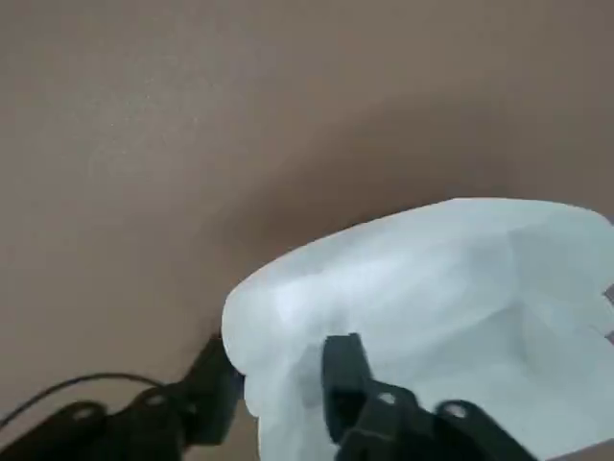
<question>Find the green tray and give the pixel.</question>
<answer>not in the image</answer>
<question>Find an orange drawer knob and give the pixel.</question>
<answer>not in this picture</answer>
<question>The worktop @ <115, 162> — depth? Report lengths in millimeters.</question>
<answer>approximately 151 mm</answer>
